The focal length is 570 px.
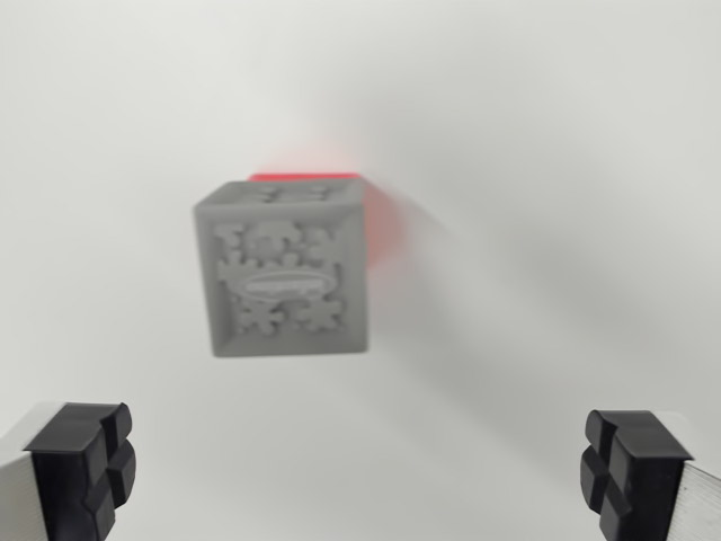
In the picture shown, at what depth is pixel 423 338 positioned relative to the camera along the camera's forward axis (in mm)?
311

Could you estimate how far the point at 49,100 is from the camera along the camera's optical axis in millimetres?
276

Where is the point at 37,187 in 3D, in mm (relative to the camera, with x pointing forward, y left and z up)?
(287, 166, 42)

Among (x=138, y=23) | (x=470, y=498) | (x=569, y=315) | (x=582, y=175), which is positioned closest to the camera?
(x=138, y=23)

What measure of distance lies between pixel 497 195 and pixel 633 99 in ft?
0.255

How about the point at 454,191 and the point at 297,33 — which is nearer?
the point at 297,33

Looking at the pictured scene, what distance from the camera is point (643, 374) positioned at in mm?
317

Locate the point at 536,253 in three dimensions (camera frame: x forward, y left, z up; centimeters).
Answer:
(29.8, -8.7, 1.0)

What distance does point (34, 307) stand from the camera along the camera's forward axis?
30.5cm

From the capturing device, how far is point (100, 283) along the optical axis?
30.1cm

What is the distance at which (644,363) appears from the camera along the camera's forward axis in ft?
1.036

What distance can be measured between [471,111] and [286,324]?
0.487 feet

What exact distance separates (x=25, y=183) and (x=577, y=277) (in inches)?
11.25

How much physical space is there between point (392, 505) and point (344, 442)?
51 millimetres

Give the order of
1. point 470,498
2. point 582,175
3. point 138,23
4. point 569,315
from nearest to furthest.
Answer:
1. point 138,23
2. point 582,175
3. point 569,315
4. point 470,498

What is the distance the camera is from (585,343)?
312 mm

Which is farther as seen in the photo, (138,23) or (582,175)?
(582,175)

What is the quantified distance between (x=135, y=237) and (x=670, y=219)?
0.274m

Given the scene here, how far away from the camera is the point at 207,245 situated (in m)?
0.189

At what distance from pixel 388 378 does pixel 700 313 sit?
0.171 metres

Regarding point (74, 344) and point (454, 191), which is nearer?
point (454, 191)

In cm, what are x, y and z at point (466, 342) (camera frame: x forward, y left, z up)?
(31.2, -5.3, -3.8)

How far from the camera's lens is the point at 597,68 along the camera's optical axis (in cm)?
27.3
